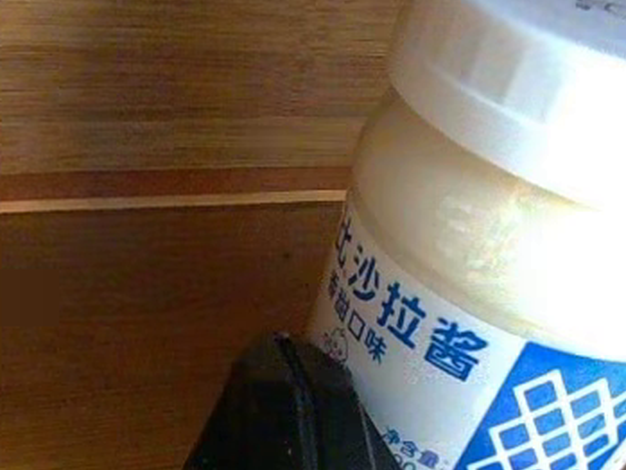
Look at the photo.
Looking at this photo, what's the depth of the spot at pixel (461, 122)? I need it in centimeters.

~7.4 cm

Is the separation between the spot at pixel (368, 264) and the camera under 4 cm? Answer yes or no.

No

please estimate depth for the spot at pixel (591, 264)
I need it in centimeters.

~8.2 cm

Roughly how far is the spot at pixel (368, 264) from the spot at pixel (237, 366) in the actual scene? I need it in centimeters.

~2.2 cm

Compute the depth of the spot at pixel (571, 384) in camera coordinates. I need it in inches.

~3.6 in

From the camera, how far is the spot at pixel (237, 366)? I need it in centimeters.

~9.5 cm

